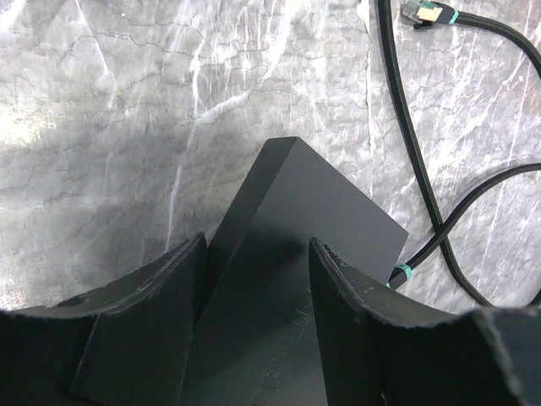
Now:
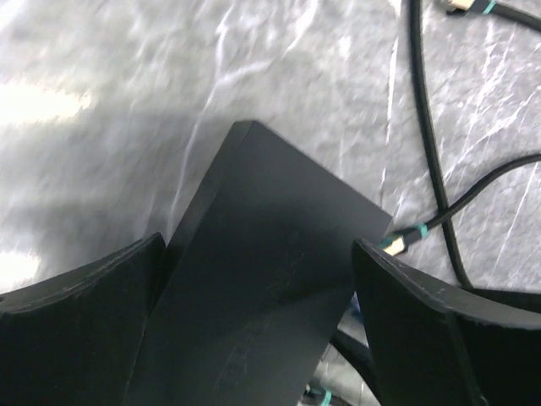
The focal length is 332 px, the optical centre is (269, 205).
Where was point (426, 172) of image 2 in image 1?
[412, 179]
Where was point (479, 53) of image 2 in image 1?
[447, 57]
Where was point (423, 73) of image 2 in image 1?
[400, 82]
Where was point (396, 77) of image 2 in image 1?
[372, 91]
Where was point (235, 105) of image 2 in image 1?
[217, 141]
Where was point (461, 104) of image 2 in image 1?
[436, 109]
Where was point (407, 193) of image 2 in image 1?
[396, 202]
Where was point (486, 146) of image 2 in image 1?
[463, 146]
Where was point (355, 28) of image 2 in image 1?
[328, 48]
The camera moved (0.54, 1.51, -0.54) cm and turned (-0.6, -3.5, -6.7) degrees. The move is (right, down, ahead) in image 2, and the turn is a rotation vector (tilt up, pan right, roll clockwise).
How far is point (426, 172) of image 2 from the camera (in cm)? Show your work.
In image 1: (412, 179)
Lens distortion: small
Without the rotation = (412, 179) rotated by (0.6, 3.5, 6.7) degrees = (439, 193)
Parallax in y = 193 - 172 = 21 px
Pixels from centre = 193 - 205 = -12 px
Depth = (focal length · move down - pixels from centre · move ahead) / parallax = (332 · 1.51 - (-12) · (-0.54)) / 21 = (501.32 - 6.48) / 21 = 494.84 / 21 = 23.6 cm
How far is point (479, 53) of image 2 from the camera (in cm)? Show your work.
In image 1: (447, 57)
Lens distortion: small
Without the rotation = (447, 57) rotated by (0.6, 3.5, 6.7) degrees = (492, 71)
Parallax in y = 71 - 53 = 18 px
Pixels from centre = 71 - 205 = -134 px
Depth = (focal length · move down - pixels from centre · move ahead) / parallax = (332 · 1.51 - (-134) · (-0.54)) / 18 = (501.32 - 72.36) / 18 = 428.96 / 18 = 23.8 cm
